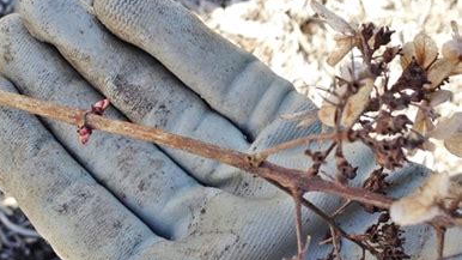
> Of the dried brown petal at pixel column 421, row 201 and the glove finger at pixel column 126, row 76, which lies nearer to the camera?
The dried brown petal sits closer.
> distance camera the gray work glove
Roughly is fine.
Depth: 382 mm.
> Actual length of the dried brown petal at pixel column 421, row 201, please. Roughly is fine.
Maybe 17 mm.
